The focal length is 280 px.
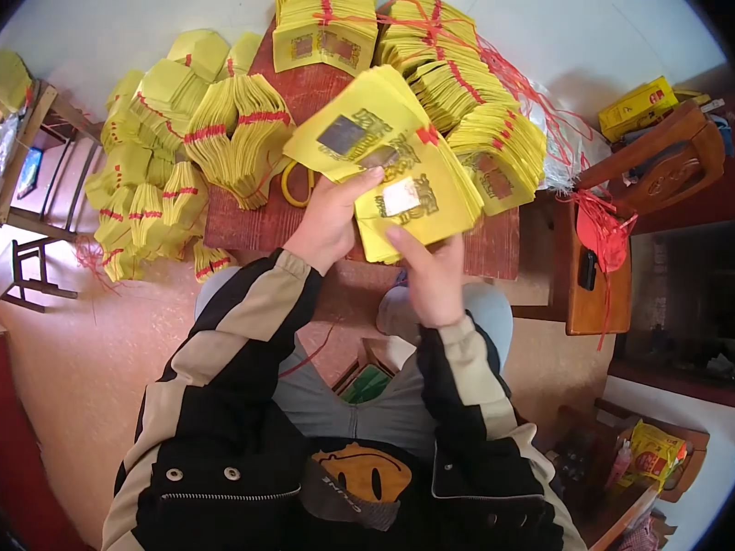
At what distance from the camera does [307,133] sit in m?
0.26

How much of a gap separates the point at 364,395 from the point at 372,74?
1.899ft

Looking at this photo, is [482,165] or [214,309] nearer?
[214,309]

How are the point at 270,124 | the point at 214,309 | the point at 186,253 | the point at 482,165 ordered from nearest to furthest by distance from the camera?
the point at 214,309 < the point at 270,124 < the point at 482,165 < the point at 186,253

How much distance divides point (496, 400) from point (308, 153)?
1.212 feet

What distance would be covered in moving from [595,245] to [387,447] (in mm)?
753

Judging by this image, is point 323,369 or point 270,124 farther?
point 323,369

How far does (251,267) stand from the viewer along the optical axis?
1.005ft

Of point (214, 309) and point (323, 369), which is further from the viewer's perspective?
point (323, 369)

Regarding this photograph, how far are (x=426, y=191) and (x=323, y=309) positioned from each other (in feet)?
2.20

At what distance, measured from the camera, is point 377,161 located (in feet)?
1.03

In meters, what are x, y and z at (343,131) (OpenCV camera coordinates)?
(-0.023, -0.147, 0.260)

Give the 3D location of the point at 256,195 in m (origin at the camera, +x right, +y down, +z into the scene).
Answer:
(-0.166, -0.121, 0.388)

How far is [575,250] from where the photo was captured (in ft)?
2.04

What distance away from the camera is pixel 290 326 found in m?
0.33

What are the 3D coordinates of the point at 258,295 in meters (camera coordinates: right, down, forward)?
(-0.118, 0.022, 0.290)

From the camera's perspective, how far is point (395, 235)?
29.6cm

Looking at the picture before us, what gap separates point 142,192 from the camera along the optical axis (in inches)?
22.73

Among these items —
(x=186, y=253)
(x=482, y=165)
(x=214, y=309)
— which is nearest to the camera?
(x=214, y=309)

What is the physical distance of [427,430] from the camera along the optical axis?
41.9 centimetres

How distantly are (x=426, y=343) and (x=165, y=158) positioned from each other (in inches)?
40.50

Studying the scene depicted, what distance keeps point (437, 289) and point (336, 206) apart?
0.477 ft

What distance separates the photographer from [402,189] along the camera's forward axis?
1.012 ft
